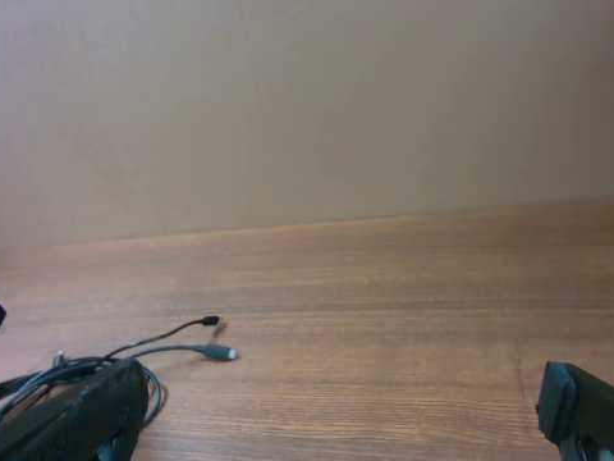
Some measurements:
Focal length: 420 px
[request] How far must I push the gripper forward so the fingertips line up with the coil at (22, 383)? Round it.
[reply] 21 centimetres in the pointing direction.
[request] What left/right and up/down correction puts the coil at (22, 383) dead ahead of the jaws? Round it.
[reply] 31 centimetres left and 22 centimetres down, then it's aligned.
